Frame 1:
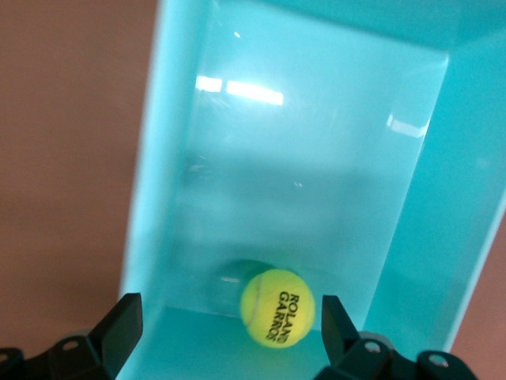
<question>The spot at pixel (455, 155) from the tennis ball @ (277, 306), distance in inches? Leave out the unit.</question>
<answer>8</answer>
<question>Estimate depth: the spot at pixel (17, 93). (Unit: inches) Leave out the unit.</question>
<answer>10</answer>
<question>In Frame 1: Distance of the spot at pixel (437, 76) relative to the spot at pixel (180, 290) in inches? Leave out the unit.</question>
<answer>13</answer>
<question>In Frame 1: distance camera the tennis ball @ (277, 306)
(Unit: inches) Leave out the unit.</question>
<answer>11</answer>
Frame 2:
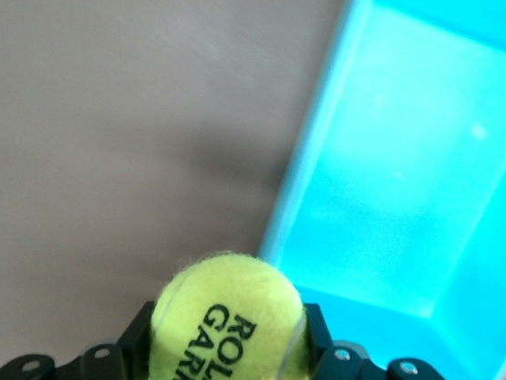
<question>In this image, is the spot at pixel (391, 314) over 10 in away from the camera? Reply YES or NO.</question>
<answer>YES</answer>
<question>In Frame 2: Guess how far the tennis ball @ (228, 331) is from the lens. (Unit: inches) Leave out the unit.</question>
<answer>5</answer>
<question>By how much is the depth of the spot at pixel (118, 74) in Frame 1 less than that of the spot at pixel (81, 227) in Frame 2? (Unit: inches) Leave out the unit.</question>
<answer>4</answer>
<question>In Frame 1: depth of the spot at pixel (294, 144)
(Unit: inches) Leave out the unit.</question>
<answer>11</answer>
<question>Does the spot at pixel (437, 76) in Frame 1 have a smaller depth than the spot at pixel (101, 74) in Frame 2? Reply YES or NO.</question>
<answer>YES</answer>
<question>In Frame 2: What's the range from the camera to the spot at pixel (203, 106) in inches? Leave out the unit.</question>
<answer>13</answer>
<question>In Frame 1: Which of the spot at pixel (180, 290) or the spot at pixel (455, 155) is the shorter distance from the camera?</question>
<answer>spot at pixel (455, 155)</answer>
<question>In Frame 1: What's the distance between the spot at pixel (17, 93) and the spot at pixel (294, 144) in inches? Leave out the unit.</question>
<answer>10</answer>
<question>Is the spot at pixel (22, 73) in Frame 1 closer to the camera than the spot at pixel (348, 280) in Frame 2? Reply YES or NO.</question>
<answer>YES</answer>
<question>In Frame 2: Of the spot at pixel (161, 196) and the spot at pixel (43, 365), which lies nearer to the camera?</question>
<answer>spot at pixel (43, 365)</answer>
